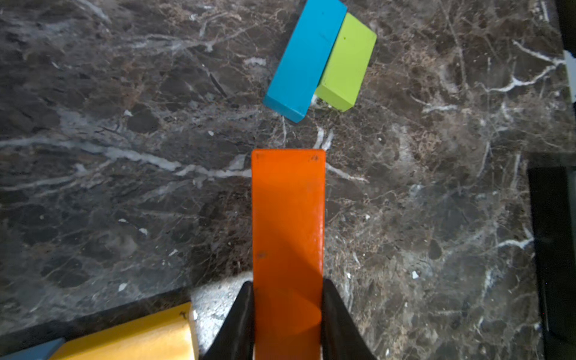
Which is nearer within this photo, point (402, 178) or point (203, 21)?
point (203, 21)

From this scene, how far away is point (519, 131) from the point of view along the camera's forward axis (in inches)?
9.19

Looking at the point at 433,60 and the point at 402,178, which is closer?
the point at 402,178

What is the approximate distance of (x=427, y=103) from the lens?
192 mm

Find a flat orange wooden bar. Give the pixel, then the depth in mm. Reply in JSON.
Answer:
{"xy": [288, 218], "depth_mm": 80}

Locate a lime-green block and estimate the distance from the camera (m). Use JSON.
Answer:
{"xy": [346, 62], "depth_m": 0.149}

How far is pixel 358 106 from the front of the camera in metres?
0.168

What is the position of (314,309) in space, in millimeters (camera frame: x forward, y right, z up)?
(82, 13, -52)

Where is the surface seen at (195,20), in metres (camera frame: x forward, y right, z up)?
(0.132, -0.057, 0.094)

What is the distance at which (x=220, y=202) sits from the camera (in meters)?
0.130

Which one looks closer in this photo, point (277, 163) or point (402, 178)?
point (277, 163)

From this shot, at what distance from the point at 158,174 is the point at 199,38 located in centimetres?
8.6

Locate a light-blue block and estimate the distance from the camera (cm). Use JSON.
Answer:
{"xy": [304, 59], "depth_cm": 13.8}

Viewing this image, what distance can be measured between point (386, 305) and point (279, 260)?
0.137m

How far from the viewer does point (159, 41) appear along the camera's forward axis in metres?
0.125

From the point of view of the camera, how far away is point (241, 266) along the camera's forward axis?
5.17 inches

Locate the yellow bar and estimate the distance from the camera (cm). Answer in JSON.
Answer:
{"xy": [130, 339], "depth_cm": 9.9}

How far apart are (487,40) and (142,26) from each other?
1.103 feet

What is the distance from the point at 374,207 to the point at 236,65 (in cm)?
14.7

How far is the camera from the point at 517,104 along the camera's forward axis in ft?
0.772

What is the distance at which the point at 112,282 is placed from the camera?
11.1cm
